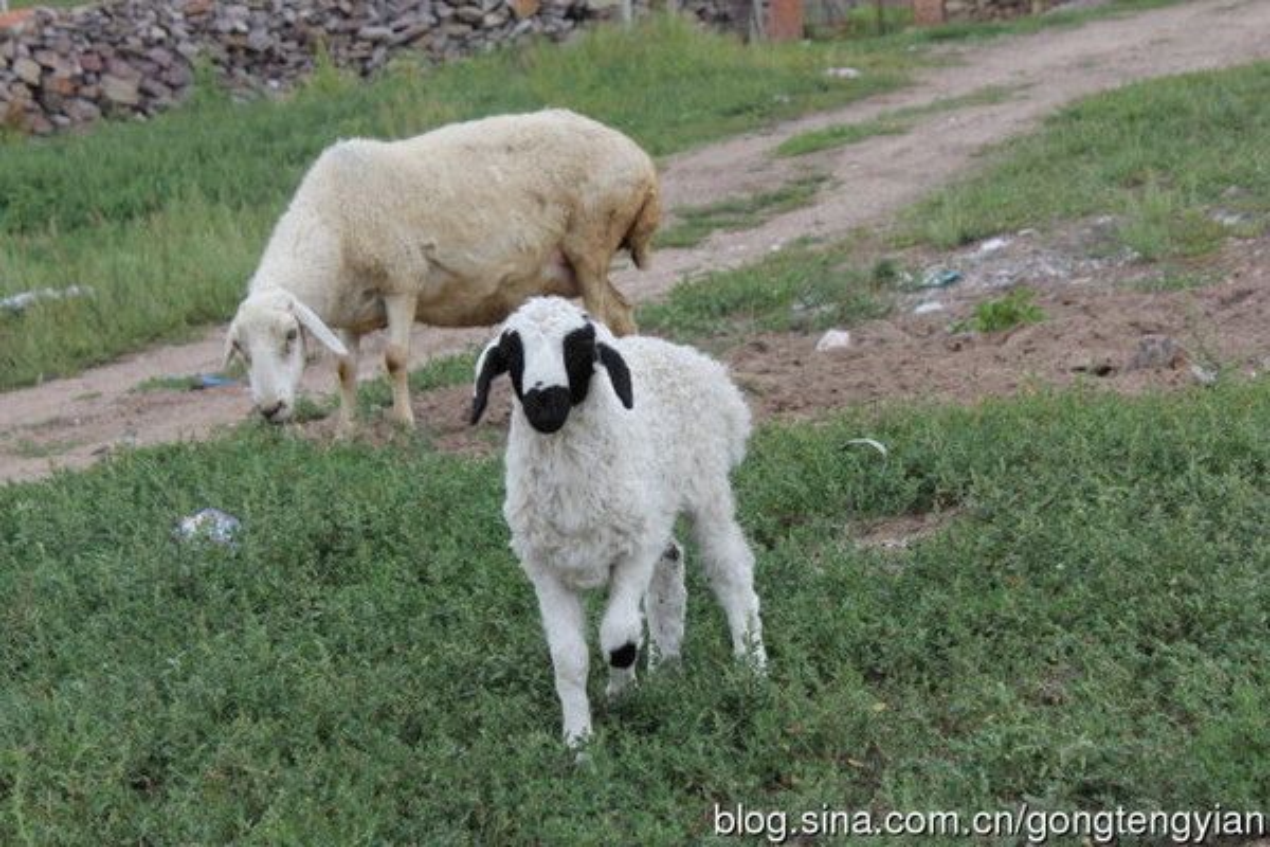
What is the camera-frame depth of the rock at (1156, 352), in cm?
853.9
